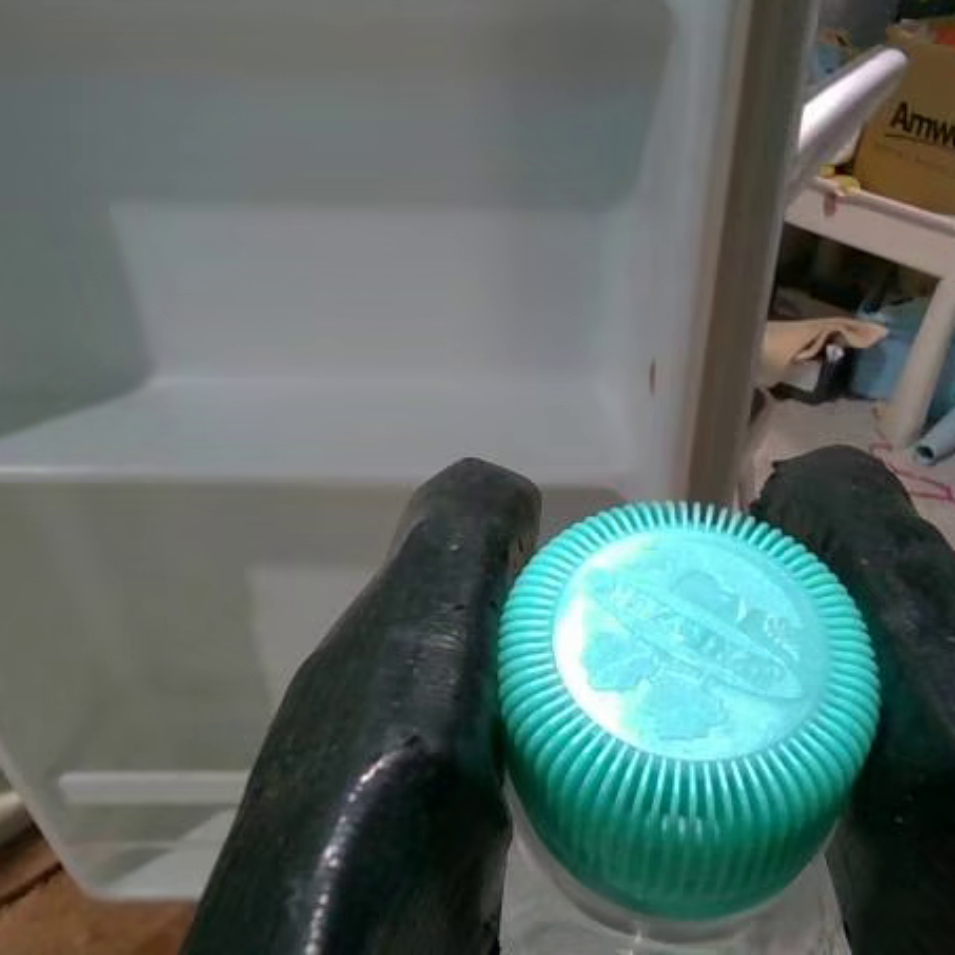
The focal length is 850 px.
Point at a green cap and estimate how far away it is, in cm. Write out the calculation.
Position in the image: (688, 669)
Edges: (502, 712), (878, 712)
Apparent size = 878 - 502 = 376 px
Real size ≈ 2.9 cm
Distance = focal length · real size / apparent size = 850 · 2.9 / 376 = 6.6 cm
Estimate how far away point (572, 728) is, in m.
0.064
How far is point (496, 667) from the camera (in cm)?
6.8
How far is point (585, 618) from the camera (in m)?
0.069
